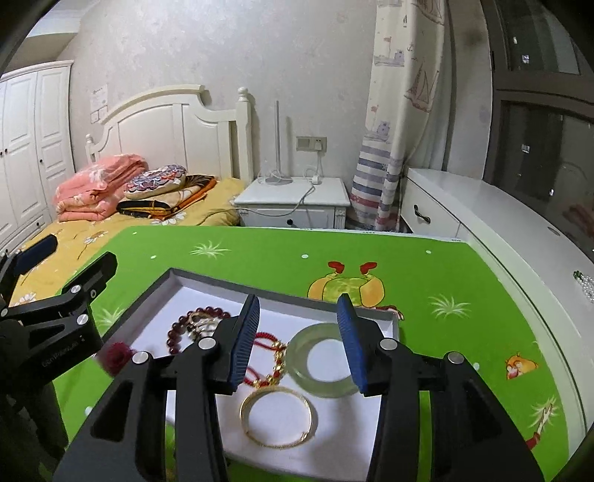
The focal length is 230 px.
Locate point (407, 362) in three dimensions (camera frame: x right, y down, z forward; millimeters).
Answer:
(37, 40, 64)

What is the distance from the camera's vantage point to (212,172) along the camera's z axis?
132.6cm

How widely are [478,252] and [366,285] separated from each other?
281 millimetres

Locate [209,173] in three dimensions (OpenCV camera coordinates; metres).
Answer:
(-0.572, -0.454, 1.335)

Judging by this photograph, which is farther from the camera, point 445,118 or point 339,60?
point 339,60

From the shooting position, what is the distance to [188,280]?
28.2 cm

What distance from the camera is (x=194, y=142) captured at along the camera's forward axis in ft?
4.030

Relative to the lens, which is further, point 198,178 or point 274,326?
point 198,178

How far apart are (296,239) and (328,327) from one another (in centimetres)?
21.1

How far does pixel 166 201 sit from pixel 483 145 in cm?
145.1

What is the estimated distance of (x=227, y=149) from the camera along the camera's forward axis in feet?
4.079

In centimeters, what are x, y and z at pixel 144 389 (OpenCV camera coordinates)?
(-4.9, 4.6, 4.9)

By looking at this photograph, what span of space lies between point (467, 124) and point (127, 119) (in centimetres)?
201.8

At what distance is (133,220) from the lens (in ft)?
3.030

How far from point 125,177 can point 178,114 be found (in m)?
0.522

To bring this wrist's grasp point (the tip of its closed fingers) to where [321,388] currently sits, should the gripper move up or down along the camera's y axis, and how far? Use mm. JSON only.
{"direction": "down", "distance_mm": 85}

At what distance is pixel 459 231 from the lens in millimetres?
437

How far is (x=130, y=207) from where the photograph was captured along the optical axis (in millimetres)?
945

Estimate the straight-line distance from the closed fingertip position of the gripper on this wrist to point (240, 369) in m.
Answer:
0.059

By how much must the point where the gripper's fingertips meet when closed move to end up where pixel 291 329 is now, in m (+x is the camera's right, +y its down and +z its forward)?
(-0.009, 0.055, 0.107)

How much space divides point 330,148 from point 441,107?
0.715 metres

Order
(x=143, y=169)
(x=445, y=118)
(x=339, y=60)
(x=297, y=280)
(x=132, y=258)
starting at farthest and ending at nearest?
(x=143, y=169) > (x=339, y=60) > (x=445, y=118) > (x=132, y=258) > (x=297, y=280)

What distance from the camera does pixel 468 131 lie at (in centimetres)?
65.3

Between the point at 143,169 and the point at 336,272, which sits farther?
the point at 143,169

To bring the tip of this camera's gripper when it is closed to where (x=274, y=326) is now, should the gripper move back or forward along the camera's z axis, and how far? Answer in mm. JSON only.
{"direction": "forward", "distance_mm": 111}

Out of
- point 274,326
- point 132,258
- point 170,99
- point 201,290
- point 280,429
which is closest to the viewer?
point 280,429

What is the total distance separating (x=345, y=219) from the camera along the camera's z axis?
109.0 cm
